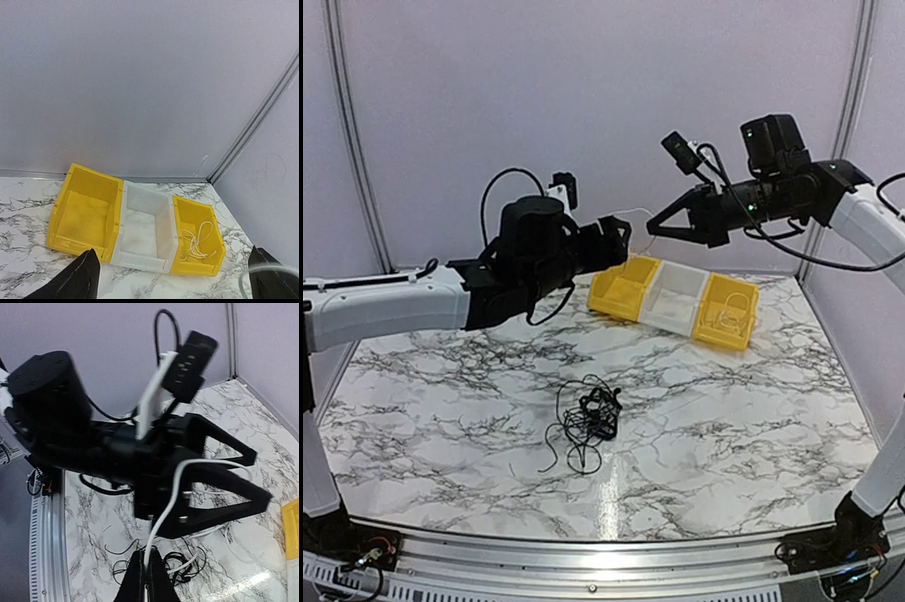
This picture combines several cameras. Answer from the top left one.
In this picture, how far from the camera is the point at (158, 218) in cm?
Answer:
48.7 cm.
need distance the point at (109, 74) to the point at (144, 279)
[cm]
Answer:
41.3 cm.
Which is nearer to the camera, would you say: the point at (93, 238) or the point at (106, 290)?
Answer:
The point at (106, 290).
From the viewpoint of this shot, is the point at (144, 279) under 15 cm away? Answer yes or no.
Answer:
No.
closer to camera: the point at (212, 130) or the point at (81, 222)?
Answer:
The point at (81, 222).
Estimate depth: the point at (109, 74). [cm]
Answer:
39.8 cm.
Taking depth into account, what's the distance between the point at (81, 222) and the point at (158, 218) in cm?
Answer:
18.2 cm.
